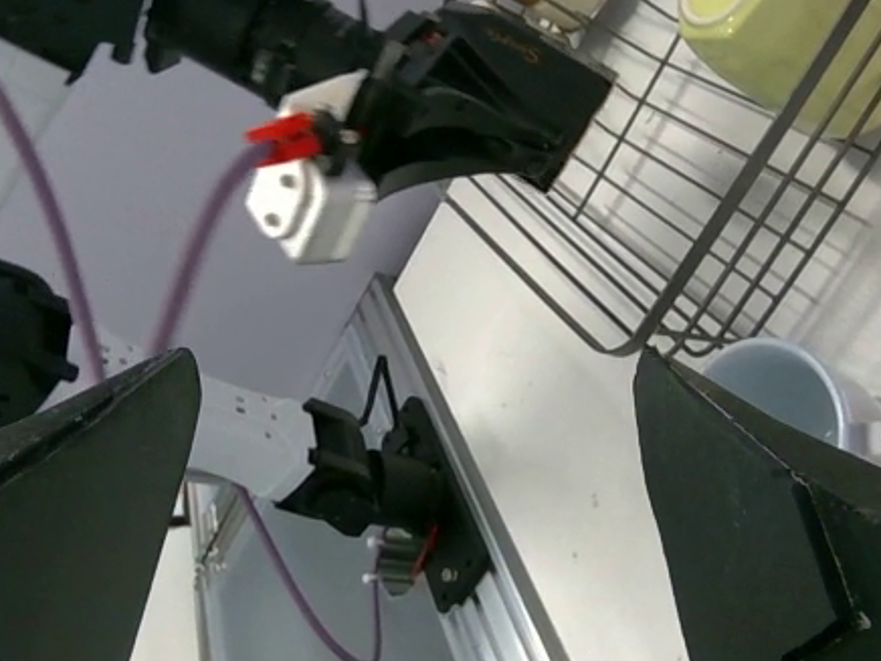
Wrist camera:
In the left-right direction, the dish rack at pixel (724, 217) is displaced from the claw by 0.135 meters right.
From where the picture was taken, the dish rack at pixel (724, 217) is about 0.370 meters away.
